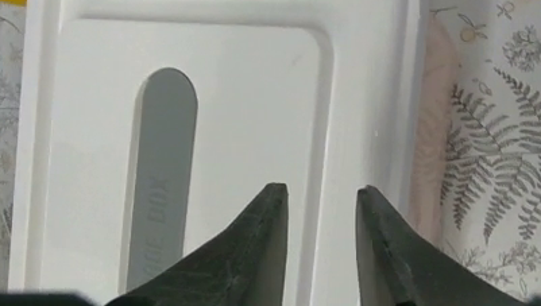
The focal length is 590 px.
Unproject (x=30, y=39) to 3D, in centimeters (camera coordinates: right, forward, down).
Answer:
(-12.3, 31.0, -5.9)

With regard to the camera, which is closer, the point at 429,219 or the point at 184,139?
the point at 184,139

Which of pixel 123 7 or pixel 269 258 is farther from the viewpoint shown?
pixel 123 7

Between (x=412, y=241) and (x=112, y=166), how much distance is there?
0.20 meters

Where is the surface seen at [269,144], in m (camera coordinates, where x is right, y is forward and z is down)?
(0.000, 0.231, -0.003)

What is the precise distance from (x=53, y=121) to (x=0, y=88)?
0.33 m

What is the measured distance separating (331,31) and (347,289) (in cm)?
9.5

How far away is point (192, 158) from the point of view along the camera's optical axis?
0.25m

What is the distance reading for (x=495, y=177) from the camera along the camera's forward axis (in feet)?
1.08

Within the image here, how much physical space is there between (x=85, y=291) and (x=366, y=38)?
0.18 m

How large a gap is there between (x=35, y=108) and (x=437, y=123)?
0.728ft

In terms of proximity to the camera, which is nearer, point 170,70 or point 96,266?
point 170,70

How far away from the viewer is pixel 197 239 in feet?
0.83

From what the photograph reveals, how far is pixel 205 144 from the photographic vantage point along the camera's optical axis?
248 mm

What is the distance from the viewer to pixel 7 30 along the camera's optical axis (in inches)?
22.91

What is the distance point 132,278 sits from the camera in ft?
0.90

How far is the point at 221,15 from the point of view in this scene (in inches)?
9.65

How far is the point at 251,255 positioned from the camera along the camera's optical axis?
0.10 m

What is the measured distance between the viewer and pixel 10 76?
58.1 centimetres

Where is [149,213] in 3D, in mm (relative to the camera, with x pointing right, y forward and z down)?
(-54, 268, 27)

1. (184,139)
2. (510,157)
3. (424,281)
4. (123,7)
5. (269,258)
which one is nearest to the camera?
(424,281)

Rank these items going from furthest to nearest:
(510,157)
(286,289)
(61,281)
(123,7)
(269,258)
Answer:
(510,157) > (61,281) > (123,7) > (286,289) > (269,258)
